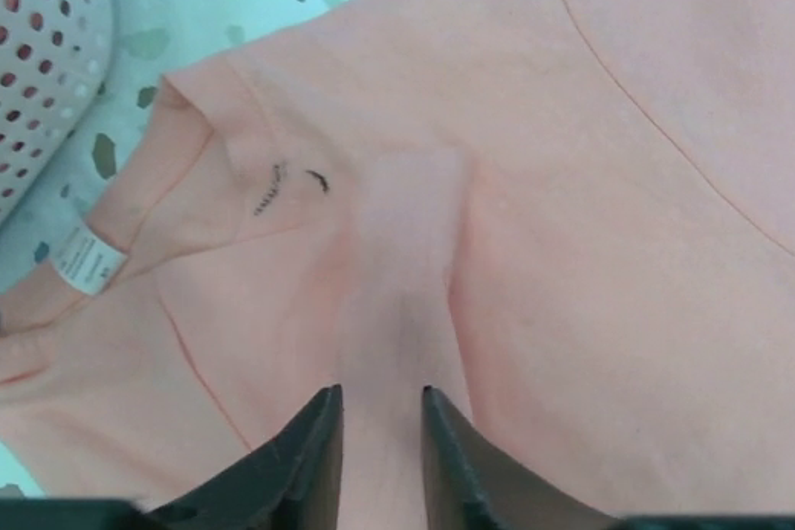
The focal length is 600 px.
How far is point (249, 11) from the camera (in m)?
0.249
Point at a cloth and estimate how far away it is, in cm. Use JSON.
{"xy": [548, 188], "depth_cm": 21.9}
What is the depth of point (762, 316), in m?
0.201
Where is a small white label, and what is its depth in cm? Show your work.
Pixel: (86, 261)
Edges: (69, 282), (102, 241)
Apparent size = sqrt((102 - 69)**2 + (282 - 241)**2) = 53 px
Real size ~ 2.4 cm
Distance = focal length * real size / apparent size = 600 * 2.4 / 53 = 27.2 cm
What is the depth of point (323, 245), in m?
0.240
